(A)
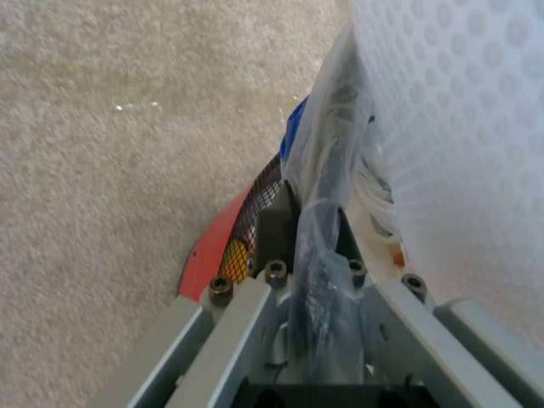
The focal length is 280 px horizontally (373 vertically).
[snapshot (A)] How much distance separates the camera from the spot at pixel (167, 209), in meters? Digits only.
0.322

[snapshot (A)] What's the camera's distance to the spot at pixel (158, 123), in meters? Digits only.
0.339

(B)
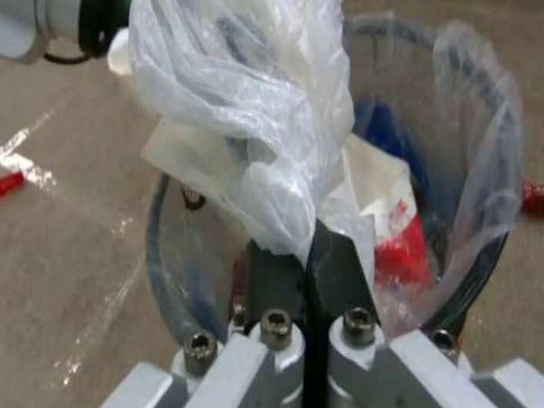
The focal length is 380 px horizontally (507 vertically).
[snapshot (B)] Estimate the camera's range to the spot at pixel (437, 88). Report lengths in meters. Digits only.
0.267

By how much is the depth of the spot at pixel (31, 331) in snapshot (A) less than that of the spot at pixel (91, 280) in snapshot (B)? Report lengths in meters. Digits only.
0.480

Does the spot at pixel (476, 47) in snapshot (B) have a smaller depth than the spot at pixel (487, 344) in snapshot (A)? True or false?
false

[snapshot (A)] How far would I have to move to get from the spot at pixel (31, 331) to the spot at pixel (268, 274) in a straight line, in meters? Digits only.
0.253

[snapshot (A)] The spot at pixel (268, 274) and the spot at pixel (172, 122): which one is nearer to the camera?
spot at pixel (268, 274)

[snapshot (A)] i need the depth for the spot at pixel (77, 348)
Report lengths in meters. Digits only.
0.249

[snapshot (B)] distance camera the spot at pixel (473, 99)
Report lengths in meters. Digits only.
0.238

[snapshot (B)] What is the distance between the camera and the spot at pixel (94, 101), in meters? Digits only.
1.111

